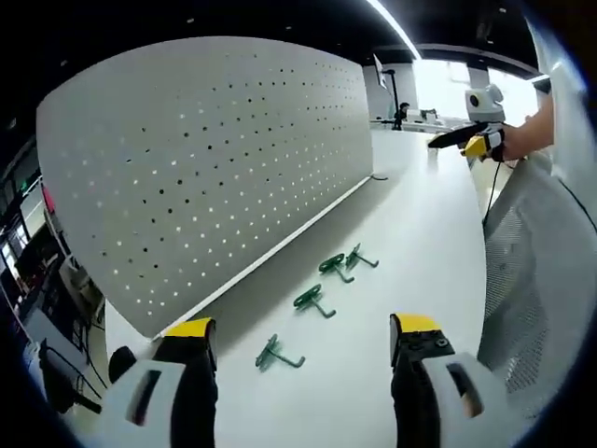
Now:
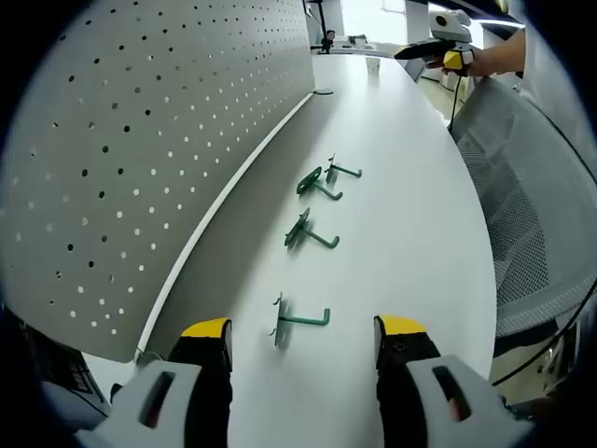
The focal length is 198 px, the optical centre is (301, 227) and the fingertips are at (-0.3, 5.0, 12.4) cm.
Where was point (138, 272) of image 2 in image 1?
[186, 285]
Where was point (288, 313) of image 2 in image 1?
[276, 351]
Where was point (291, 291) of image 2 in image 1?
[284, 338]
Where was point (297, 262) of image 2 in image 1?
[298, 321]
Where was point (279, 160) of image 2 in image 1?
[311, 244]
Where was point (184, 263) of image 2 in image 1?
[216, 298]
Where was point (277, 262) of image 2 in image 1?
[282, 317]
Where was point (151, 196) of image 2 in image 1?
[205, 226]
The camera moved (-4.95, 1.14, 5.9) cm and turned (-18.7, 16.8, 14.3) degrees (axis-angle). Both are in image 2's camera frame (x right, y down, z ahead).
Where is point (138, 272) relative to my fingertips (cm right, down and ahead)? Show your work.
Match in image 1: (186, 285)
Lens distortion: too large to triangulate
Estimated depth ≈ 13.9 cm
Right of the camera ≈ -15.7 cm
Down from the camera ≈ 4.3 cm
From the fingertips = (right, down, depth) − fingertips = (-15.7, 4.3, 13.9) − (-0.3, 5.0, 12.4) = (-15.4, -0.7, 1.5) cm
Between the fingers? no
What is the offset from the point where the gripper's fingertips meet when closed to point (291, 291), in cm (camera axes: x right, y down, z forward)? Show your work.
Match in image 1: (284, 338)
Lens distortion: too large to triangulate
Estimated depth ≈ 16.9 cm
Right of the camera ≈ -0.9 cm
Down from the camera ≈ 5.7 cm
From the fingertips = (right, down, depth) − fingertips = (-0.9, 5.7, 16.9) − (-0.3, 5.0, 12.4) = (-0.6, 0.7, 4.5) cm
Between the fingers? no
